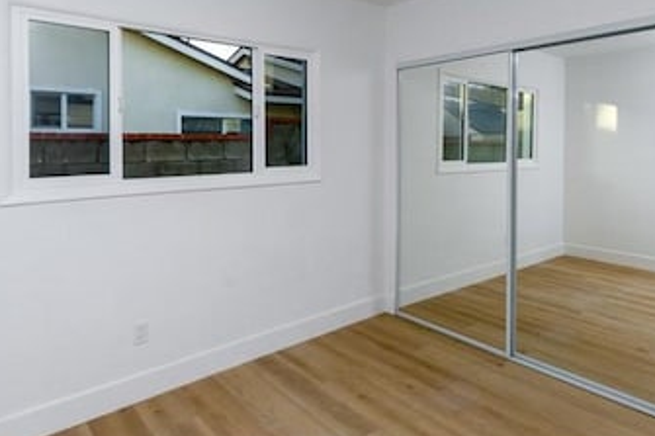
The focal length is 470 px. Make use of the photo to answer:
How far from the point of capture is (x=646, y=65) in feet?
9.76

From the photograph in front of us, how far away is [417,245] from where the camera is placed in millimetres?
3954

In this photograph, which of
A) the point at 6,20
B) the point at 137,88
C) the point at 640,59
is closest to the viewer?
the point at 6,20

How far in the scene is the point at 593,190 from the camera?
3657 millimetres

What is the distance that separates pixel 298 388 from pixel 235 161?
4.61 ft

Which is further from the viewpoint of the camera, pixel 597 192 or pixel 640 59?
pixel 597 192

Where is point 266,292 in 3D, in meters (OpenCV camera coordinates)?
(-0.42, 0.48, 3.16)

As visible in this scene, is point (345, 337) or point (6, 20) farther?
point (345, 337)

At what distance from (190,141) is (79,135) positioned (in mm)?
624

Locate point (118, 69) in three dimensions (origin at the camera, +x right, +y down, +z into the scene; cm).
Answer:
(-111, -79, 238)

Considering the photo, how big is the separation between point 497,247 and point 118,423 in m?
2.71

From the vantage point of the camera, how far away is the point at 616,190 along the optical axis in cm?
347

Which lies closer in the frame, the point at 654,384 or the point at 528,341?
the point at 654,384

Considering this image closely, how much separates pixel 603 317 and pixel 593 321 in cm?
8

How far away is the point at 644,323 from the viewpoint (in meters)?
3.29

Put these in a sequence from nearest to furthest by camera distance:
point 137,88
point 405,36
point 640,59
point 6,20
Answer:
point 6,20 → point 137,88 → point 640,59 → point 405,36

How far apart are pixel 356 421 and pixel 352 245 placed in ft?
4.86

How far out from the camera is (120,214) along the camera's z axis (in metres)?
2.47

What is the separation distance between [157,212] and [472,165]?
2.45 m

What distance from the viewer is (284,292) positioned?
3.27m

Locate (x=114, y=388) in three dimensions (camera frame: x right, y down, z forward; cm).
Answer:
(-113, 88, 249)

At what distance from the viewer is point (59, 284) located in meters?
2.28

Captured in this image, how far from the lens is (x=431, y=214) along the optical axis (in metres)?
3.95
